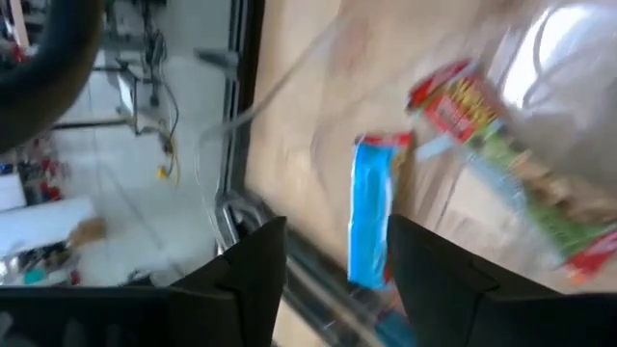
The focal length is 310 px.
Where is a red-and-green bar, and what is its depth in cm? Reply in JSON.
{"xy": [477, 120], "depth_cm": 17.9}
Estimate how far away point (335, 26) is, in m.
0.25
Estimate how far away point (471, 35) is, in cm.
18.2
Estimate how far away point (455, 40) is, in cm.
18.8
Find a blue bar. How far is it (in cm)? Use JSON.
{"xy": [371, 222], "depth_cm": 22.7}
